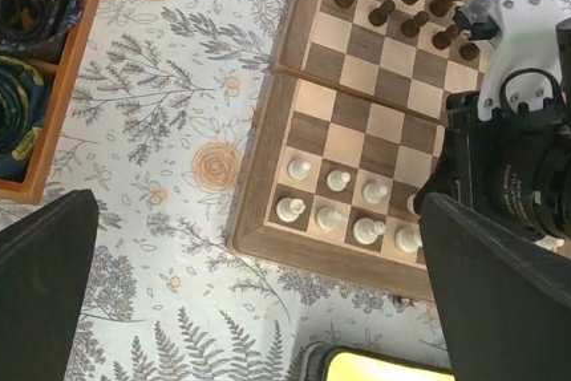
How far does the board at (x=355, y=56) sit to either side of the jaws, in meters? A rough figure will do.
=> 0.07 right
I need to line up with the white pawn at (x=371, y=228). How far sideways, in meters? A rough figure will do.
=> 0.08 right
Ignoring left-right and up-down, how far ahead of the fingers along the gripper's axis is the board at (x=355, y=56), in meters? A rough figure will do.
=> 0.27
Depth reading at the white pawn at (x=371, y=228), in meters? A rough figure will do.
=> 0.44
